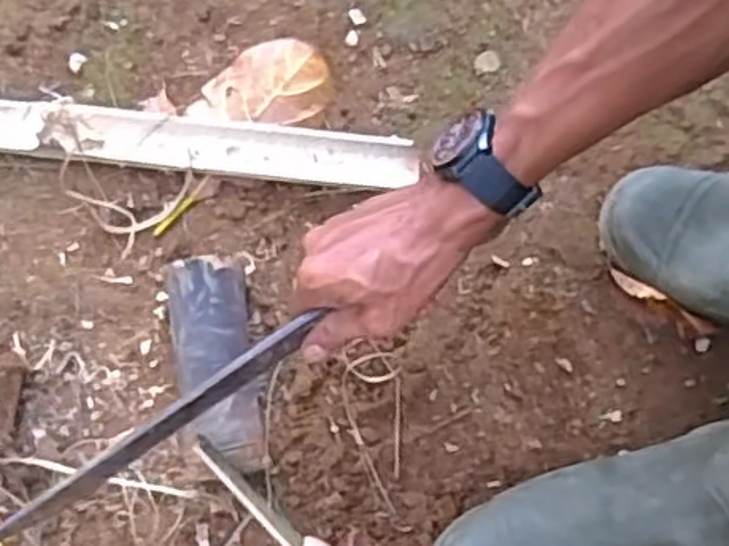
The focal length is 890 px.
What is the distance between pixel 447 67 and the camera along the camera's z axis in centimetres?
66.4

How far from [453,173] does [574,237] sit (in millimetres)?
200

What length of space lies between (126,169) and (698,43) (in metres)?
0.389

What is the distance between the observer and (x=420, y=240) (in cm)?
46.8

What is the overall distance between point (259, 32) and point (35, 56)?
0.544 feet

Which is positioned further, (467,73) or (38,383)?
(467,73)

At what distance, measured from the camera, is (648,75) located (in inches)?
16.03

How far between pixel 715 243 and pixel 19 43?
1.665 feet

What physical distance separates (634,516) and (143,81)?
0.444 m

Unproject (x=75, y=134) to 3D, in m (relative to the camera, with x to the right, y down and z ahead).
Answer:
(-0.202, -0.097, 0.617)

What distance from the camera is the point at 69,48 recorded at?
0.653 m

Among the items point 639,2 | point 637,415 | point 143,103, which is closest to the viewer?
point 639,2

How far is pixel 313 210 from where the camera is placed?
62.8 cm

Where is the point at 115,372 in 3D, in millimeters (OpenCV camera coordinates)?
(-167, 67, 593)

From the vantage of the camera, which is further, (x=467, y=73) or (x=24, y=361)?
(x=467, y=73)

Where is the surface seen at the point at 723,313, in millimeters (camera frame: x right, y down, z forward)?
(228, 26, 578)

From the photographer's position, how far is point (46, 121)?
61.2 cm

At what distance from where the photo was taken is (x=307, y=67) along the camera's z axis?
643mm

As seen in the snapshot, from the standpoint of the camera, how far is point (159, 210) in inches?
24.46

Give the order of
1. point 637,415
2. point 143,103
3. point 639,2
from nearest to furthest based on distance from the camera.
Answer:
point 639,2
point 637,415
point 143,103

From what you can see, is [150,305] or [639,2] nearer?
[639,2]

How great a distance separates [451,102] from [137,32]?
0.787 ft

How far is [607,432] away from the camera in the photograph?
0.587 metres
